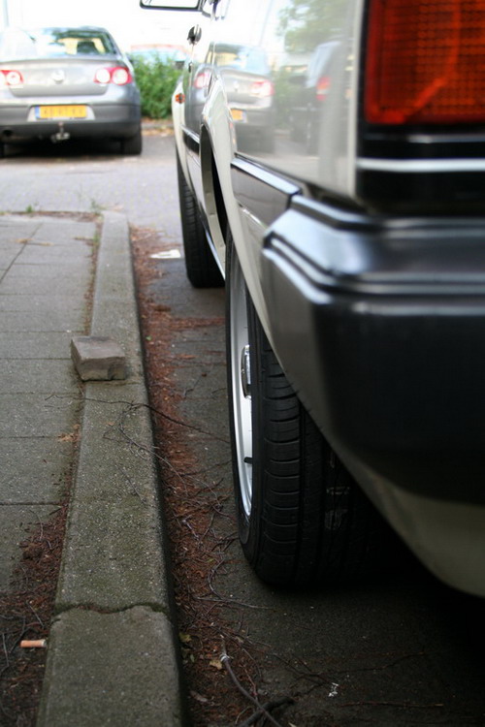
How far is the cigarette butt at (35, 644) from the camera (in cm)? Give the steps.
Edges: (19, 643), (47, 643)
Physical size ≈ 5.8 cm
Size in pixels = 47 - 19 = 28 px
Focal length ≈ 870 px
Distance = focal length × physical size / size in pixels = 870 × 5.8 / 28 = 180.2 cm
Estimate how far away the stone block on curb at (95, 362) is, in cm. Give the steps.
Edges: (71, 358), (126, 358)
Physical size ≈ 20.6 cm
Size in pixels = 126 - 71 = 55 px
Distance = focal length × physical size / size in pixels = 870 × 20.6 / 55 = 325.9 cm
